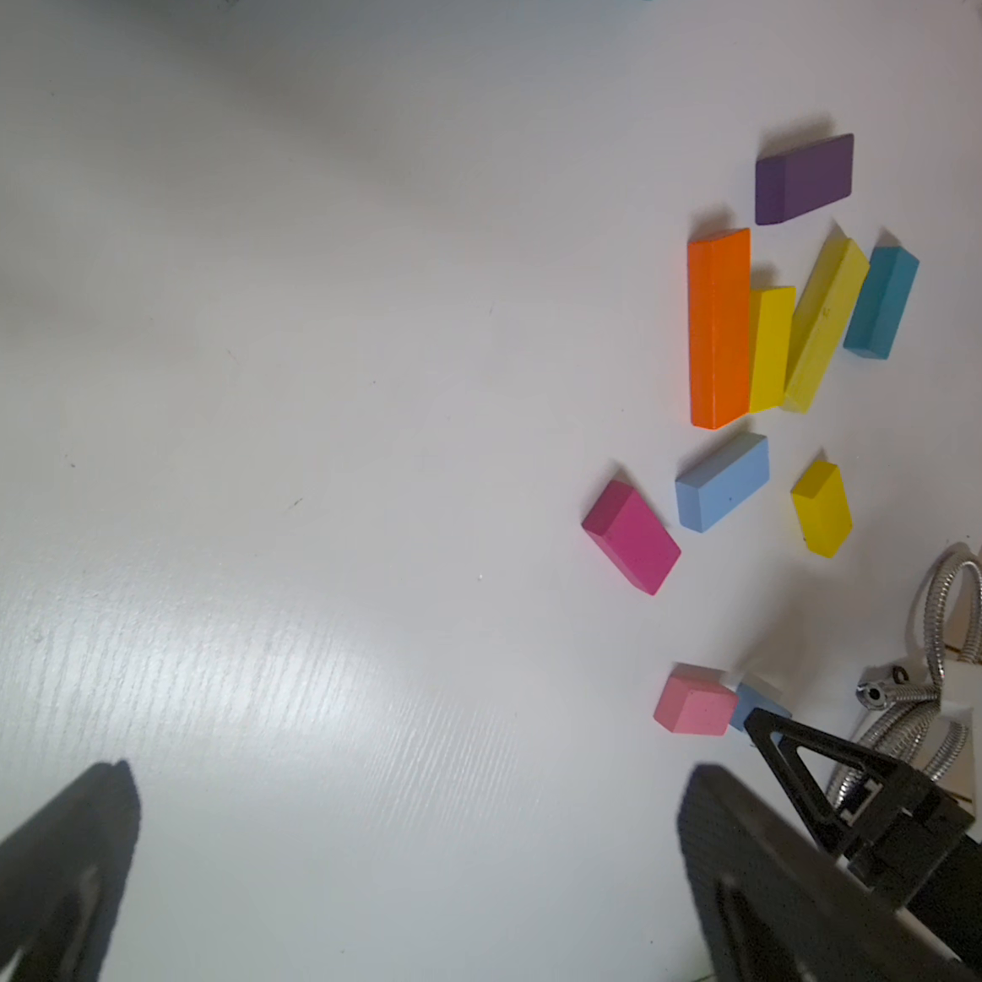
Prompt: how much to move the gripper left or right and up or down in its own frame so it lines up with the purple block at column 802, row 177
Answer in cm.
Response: Right: 19.7 centimetres, up: 8.4 centimetres.

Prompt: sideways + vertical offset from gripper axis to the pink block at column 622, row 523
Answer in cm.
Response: Right: 10.5 centimetres, down: 5.8 centimetres.

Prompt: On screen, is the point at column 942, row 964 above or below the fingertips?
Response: Below.

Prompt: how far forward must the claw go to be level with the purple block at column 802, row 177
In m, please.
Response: 0.252 metres.

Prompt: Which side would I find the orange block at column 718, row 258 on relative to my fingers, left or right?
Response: Right.

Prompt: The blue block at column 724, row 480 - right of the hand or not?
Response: Yes.

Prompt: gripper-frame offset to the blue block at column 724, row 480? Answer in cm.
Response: Right: 17.2 centimetres, down: 5.5 centimetres, forward: 21.2 centimetres.

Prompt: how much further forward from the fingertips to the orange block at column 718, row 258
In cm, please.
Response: 22.0 centimetres.

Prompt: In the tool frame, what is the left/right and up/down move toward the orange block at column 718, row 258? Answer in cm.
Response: Right: 14.6 centimetres, up: 5.2 centimetres.

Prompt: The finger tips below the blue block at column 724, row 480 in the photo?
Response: Yes.

